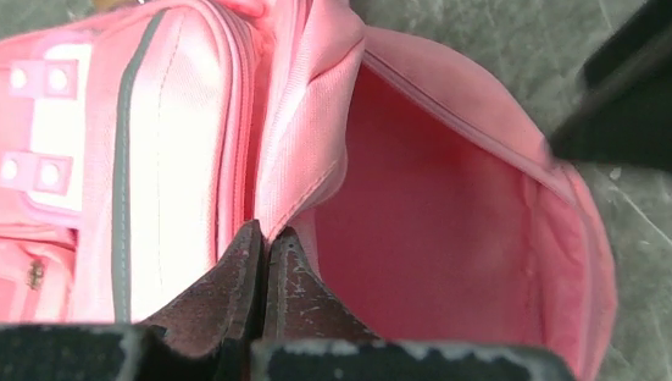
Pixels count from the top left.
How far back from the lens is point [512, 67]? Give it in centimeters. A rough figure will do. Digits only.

39

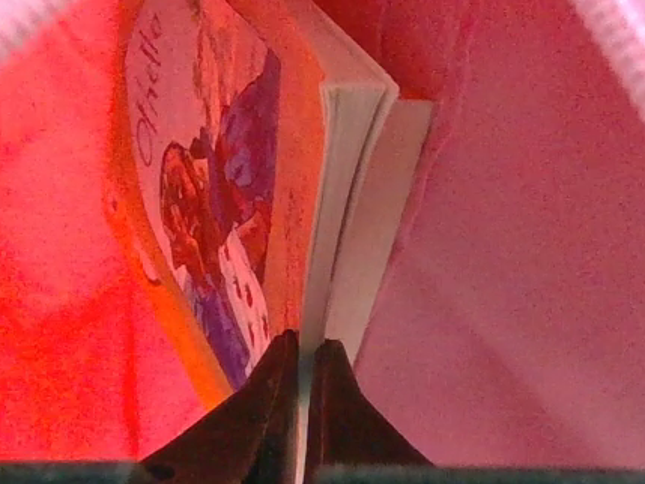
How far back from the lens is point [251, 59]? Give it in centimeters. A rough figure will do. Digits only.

15

